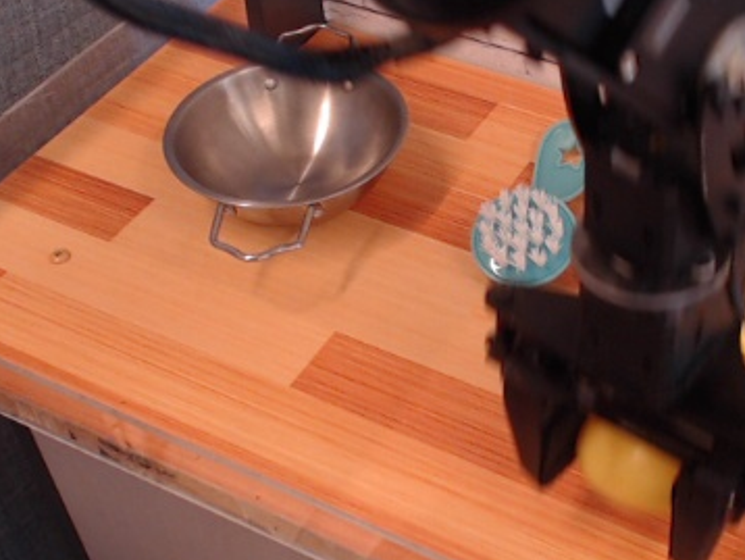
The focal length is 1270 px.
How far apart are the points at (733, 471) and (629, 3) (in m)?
0.153
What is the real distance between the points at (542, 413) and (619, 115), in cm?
10.6
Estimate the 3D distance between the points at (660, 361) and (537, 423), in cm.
6.2
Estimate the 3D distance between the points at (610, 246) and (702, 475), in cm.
7.3
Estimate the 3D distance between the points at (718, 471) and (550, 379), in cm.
5.7
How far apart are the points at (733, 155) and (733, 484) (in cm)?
10.4
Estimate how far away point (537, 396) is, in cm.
36.5
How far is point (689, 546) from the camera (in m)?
0.364
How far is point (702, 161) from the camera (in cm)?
26.8
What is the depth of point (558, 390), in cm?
37.3
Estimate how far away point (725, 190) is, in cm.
27.9
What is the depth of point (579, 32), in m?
0.225
